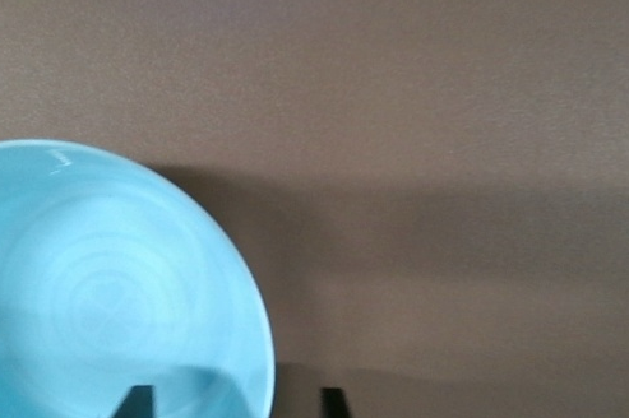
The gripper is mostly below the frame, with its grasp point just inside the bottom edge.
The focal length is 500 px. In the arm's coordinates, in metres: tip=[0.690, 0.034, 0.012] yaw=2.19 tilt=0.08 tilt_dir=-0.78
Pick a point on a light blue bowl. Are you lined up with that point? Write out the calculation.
Light blue bowl: at (44, 277)
Going straight down, the gripper lands at: (239, 413)
Error right in the image ≈ -0.068 m
Error up in the image ≈ 0.045 m
Image right, in the arm's axes = (cos(yaw), sin(yaw)) = (cos(2.19), sin(2.19)) = (-0.580, 0.814)
Image up, in the arm's axes = (-sin(yaw), cos(yaw)) = (-0.814, -0.580)
Move = error right × image right + error up × image up = -0.068 × (-0.580, 0.814) + 0.045 × (-0.814, -0.580) = (0.003, -0.081) m
Target = tip + move = (0.690, 0.034) + (0.003, -0.081) = (0.693, -0.047) m
Length of the move = √(0.003² + (-0.081)²) = 0.081 m
Lined up (within 0.02 m)? 0.081 ≥ 0.02, so no
